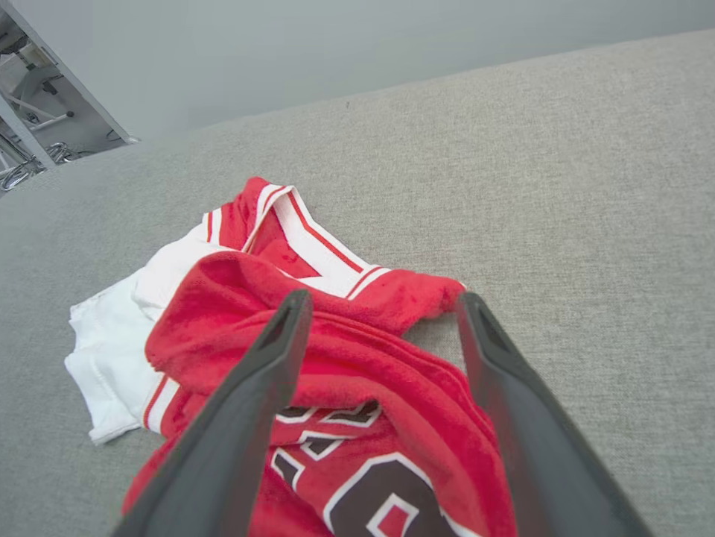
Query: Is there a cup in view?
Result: No, there isn't.
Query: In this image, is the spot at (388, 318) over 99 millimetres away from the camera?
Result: yes
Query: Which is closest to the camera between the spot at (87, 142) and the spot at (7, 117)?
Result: spot at (7, 117)
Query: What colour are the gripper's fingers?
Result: Dark grey
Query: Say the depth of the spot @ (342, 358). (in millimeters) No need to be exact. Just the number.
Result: 153
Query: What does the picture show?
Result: A crumpled red and white sports-style garment lies on a grey fabric-like surface, with two gripper fingers in front of it.
